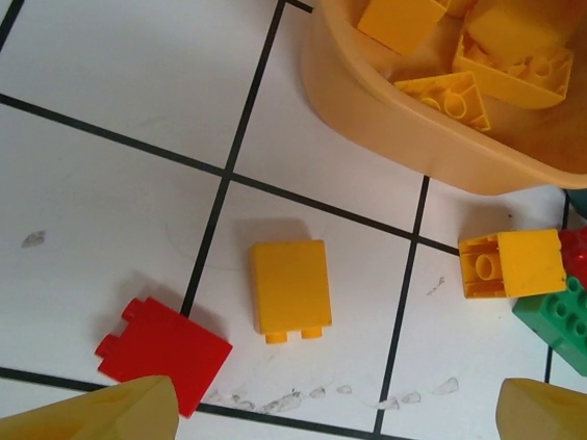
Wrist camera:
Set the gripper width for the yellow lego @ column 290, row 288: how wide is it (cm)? I'd estimate 3.3 centimeters.
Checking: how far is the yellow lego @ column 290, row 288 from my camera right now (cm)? The camera is 17.5 centimeters from the yellow lego @ column 290, row 288.
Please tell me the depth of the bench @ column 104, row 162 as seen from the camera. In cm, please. Approximately 17.1 centimeters.
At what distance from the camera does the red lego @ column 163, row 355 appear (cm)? 15.5 centimeters, roughly.
